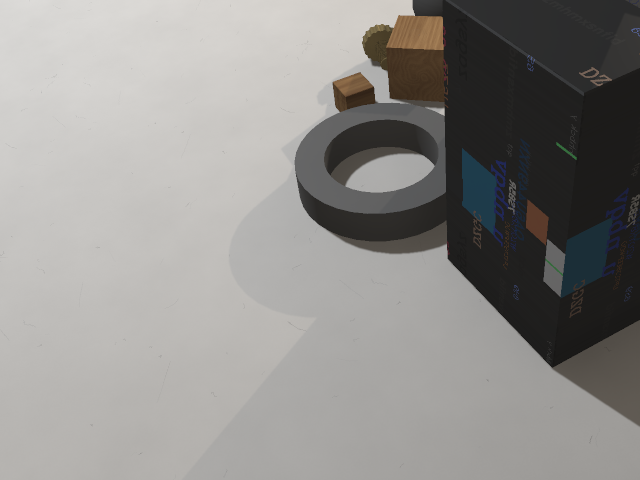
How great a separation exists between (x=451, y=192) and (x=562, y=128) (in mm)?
127

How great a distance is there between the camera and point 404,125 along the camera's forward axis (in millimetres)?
595

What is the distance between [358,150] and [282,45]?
0.538ft

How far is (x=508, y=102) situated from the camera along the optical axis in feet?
1.282

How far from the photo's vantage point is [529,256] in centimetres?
43.3

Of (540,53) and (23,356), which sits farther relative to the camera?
(23,356)

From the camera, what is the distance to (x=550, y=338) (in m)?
0.449

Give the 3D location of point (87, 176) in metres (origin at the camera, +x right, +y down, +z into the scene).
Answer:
(-0.170, -0.046, 0.629)

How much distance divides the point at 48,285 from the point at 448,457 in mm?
279

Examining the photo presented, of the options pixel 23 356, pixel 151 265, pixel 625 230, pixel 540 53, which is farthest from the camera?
pixel 151 265

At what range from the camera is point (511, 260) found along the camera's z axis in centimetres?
45.2

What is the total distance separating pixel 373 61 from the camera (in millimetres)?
693

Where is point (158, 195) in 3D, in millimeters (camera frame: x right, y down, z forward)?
(-113, -31, 604)

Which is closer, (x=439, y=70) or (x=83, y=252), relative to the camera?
(x=83, y=252)

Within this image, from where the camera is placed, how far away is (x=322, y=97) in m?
0.666

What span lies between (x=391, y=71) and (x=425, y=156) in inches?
3.10

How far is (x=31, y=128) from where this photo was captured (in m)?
0.682
